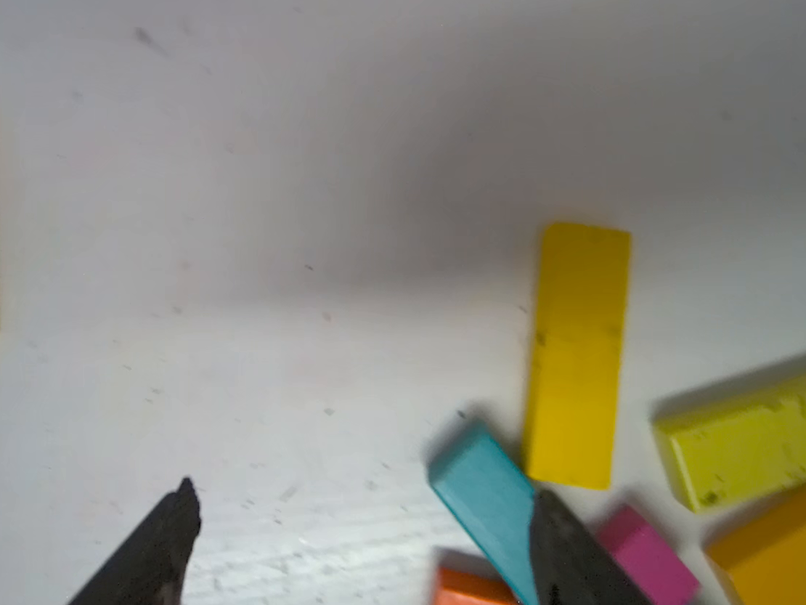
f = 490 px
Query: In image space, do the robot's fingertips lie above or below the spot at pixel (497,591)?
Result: above
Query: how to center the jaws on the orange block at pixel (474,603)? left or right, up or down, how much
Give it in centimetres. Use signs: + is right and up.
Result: (+4.6, -10.6)
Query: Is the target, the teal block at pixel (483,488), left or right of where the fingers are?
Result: right
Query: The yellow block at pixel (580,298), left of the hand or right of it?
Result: right
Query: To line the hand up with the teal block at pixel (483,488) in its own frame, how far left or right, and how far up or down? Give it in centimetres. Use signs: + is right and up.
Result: (+4.9, -6.9)
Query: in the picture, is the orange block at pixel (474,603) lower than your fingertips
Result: yes
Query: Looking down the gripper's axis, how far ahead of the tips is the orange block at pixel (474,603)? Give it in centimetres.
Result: 4.4
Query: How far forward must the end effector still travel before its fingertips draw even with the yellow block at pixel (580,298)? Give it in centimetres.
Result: 9.4
